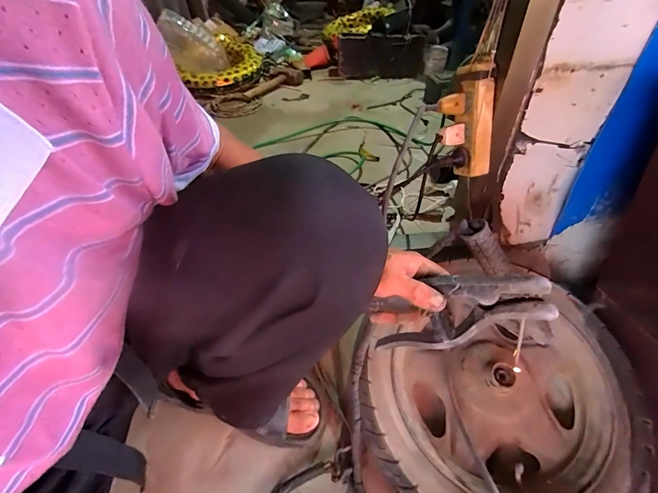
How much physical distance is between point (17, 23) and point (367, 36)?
152.4 centimetres

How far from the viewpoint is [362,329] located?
571 millimetres

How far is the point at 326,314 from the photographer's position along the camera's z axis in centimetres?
23.4

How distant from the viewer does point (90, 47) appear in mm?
173

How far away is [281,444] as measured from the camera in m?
0.505

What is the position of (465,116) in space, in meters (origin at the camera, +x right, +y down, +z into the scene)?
(0.230, -0.220, 0.570)

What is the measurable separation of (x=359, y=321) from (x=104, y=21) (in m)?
0.552

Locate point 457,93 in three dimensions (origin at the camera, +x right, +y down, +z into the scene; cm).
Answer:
(21.1, -25.3, 55.6)

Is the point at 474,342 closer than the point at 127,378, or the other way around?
the point at 127,378

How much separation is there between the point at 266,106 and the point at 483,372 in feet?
4.050

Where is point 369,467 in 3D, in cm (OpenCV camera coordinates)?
(6.1, 33.1, 50.5)

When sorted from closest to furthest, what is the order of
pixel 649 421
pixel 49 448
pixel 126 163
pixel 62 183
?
1. pixel 62 183
2. pixel 126 163
3. pixel 49 448
4. pixel 649 421

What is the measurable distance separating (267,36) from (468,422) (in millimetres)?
2077

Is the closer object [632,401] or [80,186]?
[80,186]

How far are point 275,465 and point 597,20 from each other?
0.785 metres

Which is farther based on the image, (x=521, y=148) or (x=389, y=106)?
(x=389, y=106)

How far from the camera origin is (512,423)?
0.494m

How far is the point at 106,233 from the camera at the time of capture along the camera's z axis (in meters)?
0.224

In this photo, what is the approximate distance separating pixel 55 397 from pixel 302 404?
346mm

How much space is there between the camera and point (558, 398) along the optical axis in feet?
1.802

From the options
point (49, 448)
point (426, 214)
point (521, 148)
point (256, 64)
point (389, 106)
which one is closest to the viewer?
point (49, 448)

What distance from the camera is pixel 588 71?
1.649ft

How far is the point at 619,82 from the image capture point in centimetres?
50.3
